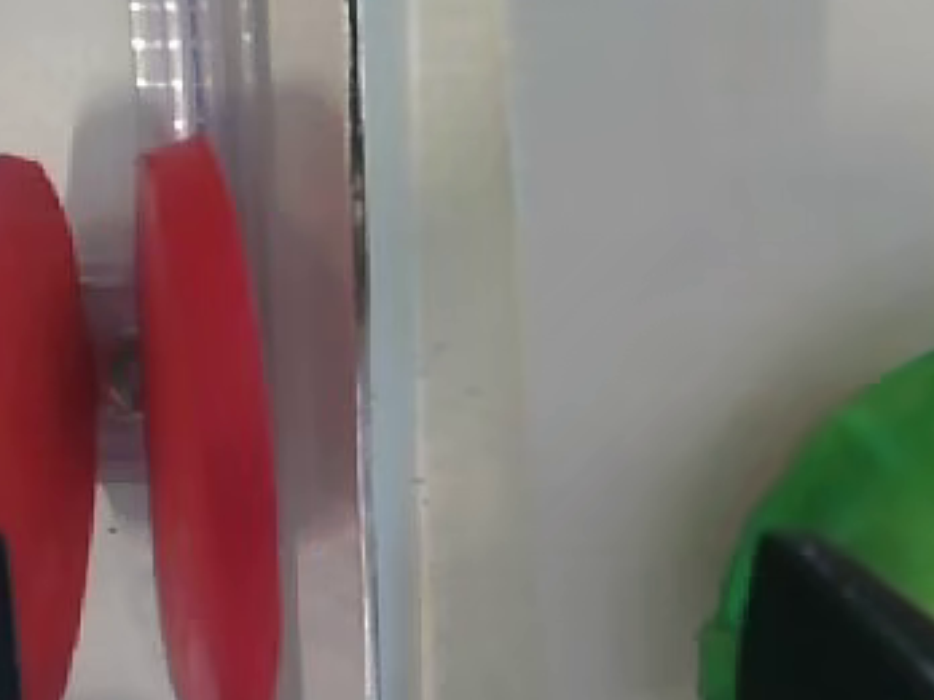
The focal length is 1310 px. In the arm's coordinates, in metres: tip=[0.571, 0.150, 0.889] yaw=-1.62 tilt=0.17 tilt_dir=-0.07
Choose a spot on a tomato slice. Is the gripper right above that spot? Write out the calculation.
Tomato slice: pixel (208, 400)
Where the gripper would land: (366, 319)
Error right in the picture ≈ -0.018 m
Error up in the picture ≈ 0.009 m (as if seen from straight overhead; perspective puts the point's pixel below the landing spot)
Picture right, in the arm's axes = (cos(yaw), sin(yaw)) = (cos(-1.62), sin(-1.62)) = (-0.049, -0.999)
Picture up, in the arm's axes = (-sin(yaw), cos(yaw)) = (0.999, -0.049)
Move = error right × picture right + error up × picture up = -0.018 × (-0.049, -0.999) + 0.009 × (0.999, -0.049) = (0.010, 0.018) m
New position = tip + move = (0.571, 0.150) + (0.010, 0.018) = (0.581, 0.168) m
Distance to move = √(0.010² + 0.018²) = 0.021 m
Lined up (within 0.02 m)? 0.021 ≥ 0.02, so no
